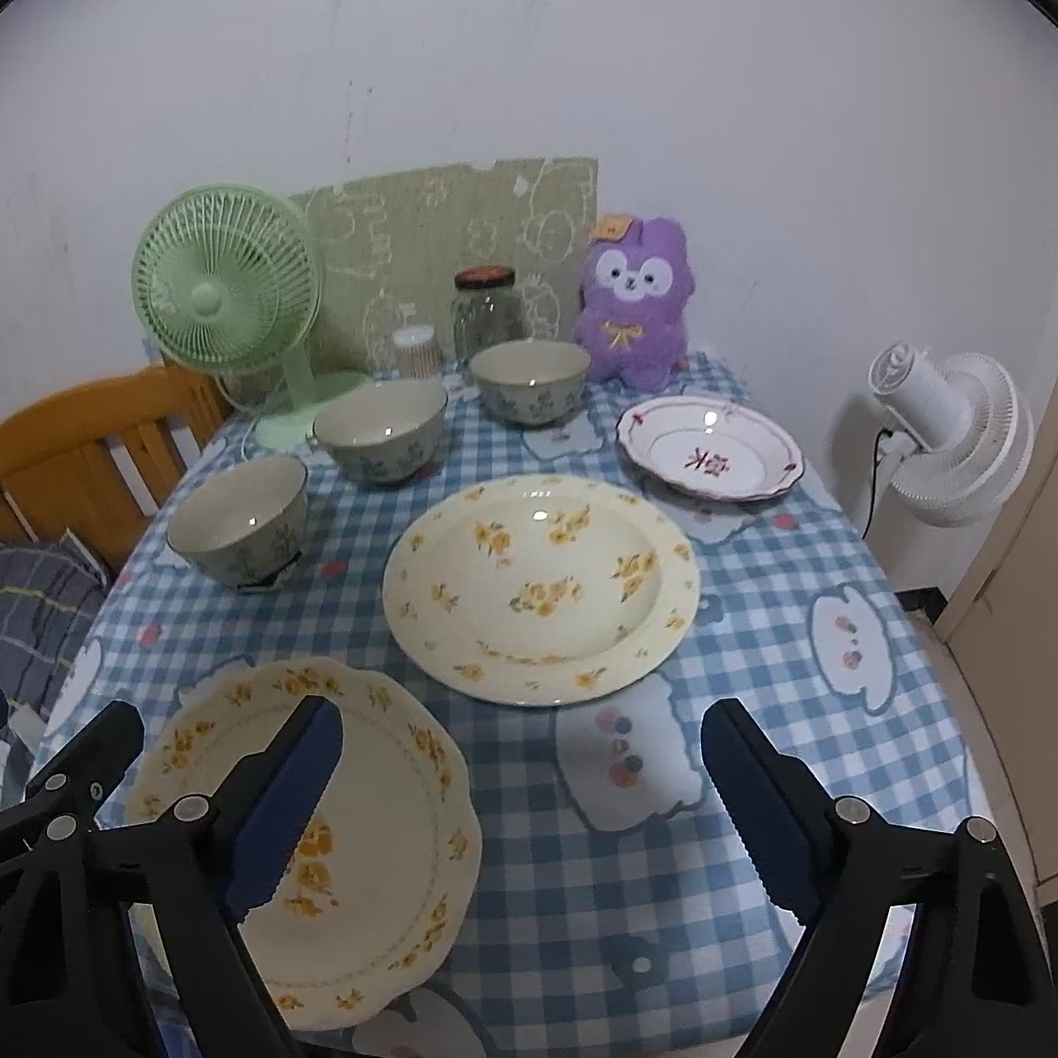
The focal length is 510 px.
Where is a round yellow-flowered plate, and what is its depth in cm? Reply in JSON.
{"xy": [535, 590], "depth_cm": 35.1}
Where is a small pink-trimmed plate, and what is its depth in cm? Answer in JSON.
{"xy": [714, 448], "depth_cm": 46.4}
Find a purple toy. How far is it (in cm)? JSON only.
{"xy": [637, 284], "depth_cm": 50.4}
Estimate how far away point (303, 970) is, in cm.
17.1
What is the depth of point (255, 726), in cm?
27.1
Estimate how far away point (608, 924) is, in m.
0.199
